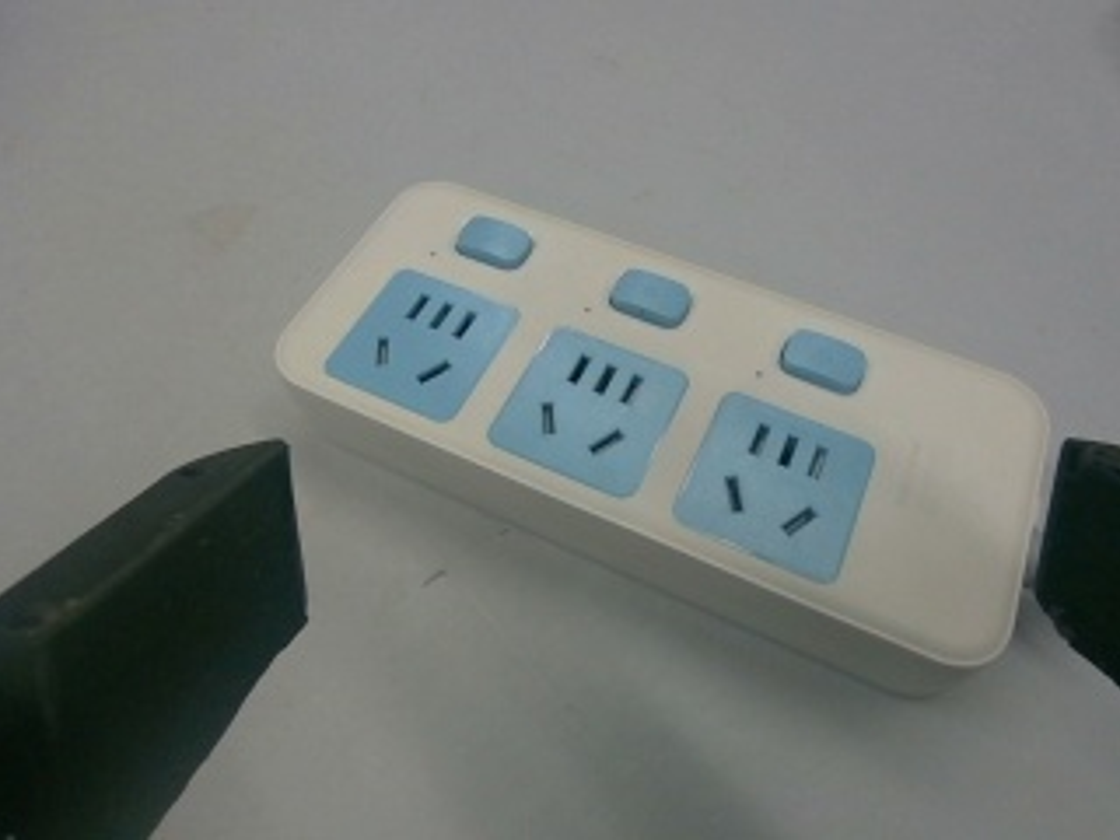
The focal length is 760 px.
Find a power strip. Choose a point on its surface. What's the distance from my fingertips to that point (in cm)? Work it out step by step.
Where the fingertips would meet: at (660, 463), depth ~ 11.2 cm
Power strip: at (778, 460), depth ~ 15.7 cm
Ahead = object depth - fingertip depth = 15.7 - 11.2 = 4.5 cm
Right of the fingertips ~ 2.8 cm
Down from the fingertips ~ 0.2 cm
Distance = sqrt(ahead**2 + right**2 + down**2) = sqrt(4.5**2 + 2.8**2 + 0.2**2) = 5.3 cm
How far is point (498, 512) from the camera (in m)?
0.18
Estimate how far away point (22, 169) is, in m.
0.24
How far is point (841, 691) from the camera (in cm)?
16.2
